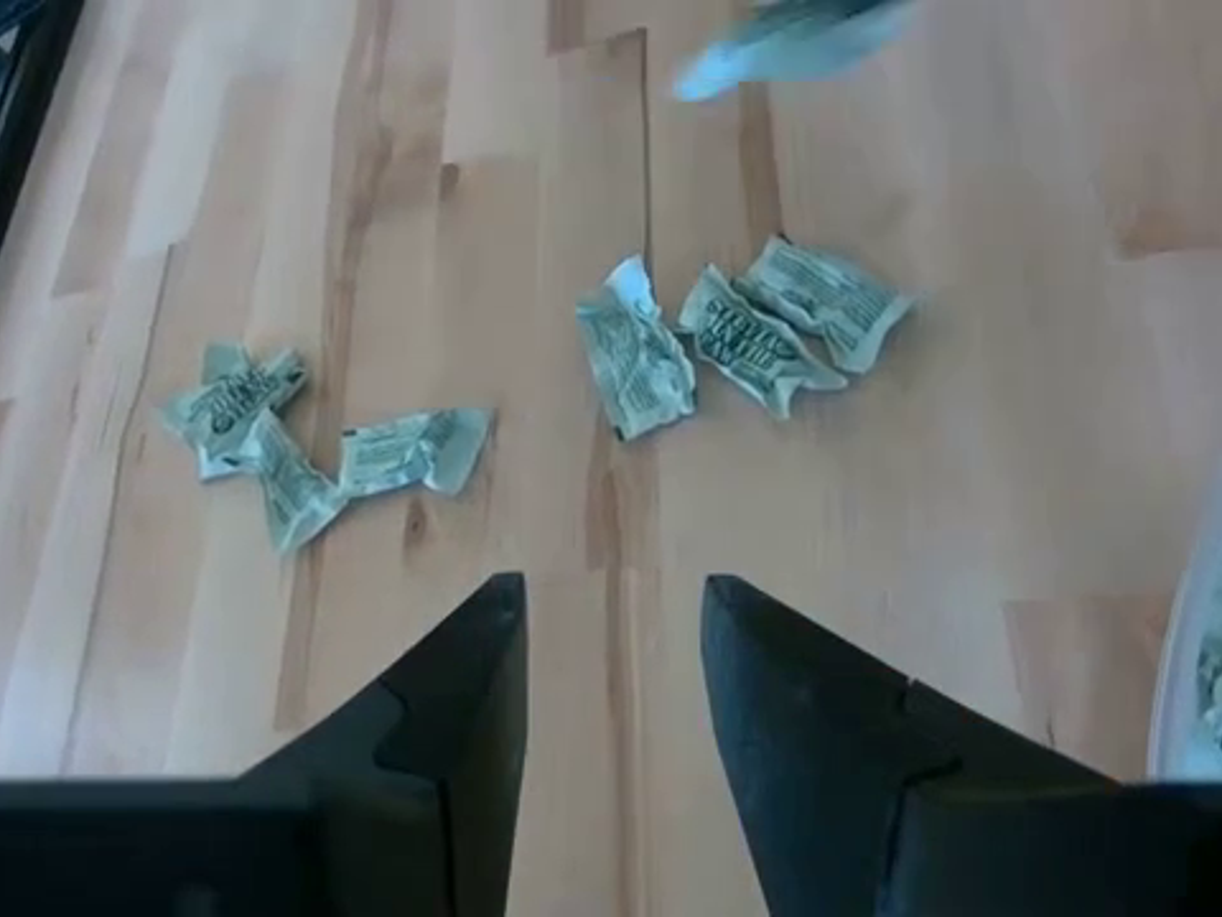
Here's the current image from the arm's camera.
1. Considering the location of the pale green packet at (408,449), what displacement along the camera's left/right, up/down and forward/back would the green-white paper packet at (632,347) need to reach it? (Unit: mm) No need to be exact.
75 mm left; 32 mm down; 17 mm forward
2. Does the green-white paper packet at (632,347) measure narrower than 52 mm? True or false?
true
